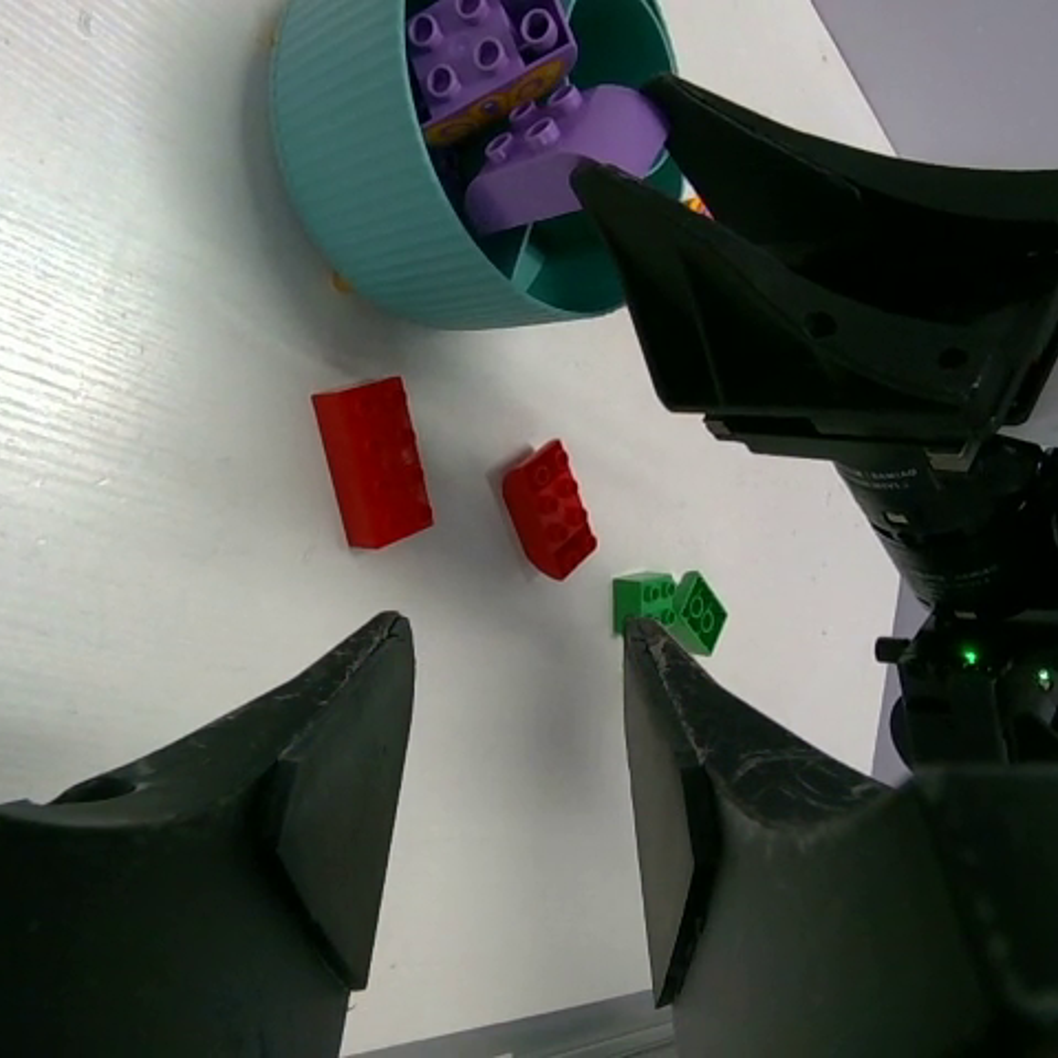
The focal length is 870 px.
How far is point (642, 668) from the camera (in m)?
0.129
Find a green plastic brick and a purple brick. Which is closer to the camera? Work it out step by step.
Green plastic brick: pixel (640, 594), depth: about 48.2 cm
Purple brick: pixel (611, 126), depth: about 24.4 cm
Compare the depths: 24.4 < 48.2
Closer: purple brick
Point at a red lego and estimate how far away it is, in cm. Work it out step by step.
Location: (366, 424)
Endpoints: (356, 387), (393, 542)
Size in the image = sqrt((393 - 356)^2 + (542 - 387)^2) = 159 px
Physical size: about 6.2 cm
Depth = focal length * physical size / size in the image = 870 * 6.2 / 159 = 33.9 cm
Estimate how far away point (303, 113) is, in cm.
28.0
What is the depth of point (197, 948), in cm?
6.5
